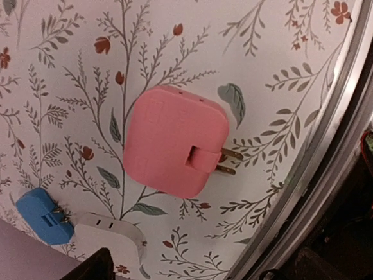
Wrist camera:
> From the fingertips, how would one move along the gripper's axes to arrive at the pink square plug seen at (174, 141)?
0.7 in to the left, 1.5 in up, 2.1 in forward
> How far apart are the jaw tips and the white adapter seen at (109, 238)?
4.7 in
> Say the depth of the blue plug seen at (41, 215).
6.8 in
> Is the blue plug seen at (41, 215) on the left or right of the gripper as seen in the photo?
left
